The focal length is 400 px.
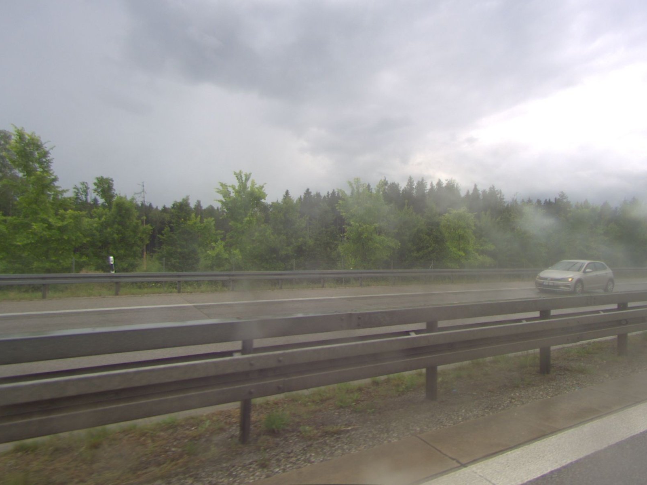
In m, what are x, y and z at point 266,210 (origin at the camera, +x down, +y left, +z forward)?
(-1.58, 2.93, 20.83)

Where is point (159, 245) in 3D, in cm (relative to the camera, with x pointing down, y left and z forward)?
(14, 735, 1810)

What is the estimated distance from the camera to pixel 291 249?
2069 centimetres

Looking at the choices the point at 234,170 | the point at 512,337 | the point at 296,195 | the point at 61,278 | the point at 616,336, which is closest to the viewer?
the point at 512,337

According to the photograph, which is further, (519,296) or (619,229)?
(619,229)

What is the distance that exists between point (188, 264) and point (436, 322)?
627 inches

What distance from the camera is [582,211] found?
109 feet

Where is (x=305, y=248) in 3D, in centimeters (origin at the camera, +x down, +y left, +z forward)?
(29, 93, 2097)

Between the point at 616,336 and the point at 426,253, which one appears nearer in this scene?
the point at 616,336

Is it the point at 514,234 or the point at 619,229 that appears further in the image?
the point at 619,229

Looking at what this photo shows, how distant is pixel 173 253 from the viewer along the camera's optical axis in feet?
59.0

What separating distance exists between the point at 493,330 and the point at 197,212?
16708mm

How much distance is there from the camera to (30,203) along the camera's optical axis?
15.7 meters

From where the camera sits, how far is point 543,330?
461 cm

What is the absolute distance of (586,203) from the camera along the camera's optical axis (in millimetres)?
33099

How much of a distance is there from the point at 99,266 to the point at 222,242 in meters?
5.00

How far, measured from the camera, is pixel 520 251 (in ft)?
98.3

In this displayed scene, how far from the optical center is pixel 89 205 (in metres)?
16.6

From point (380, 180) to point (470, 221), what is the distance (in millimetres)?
7363

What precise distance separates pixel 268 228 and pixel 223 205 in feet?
8.92

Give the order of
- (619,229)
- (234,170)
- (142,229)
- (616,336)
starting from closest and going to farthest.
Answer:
(616,336) → (142,229) → (234,170) → (619,229)

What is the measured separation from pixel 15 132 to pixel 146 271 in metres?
6.79

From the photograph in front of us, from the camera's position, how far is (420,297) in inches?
159
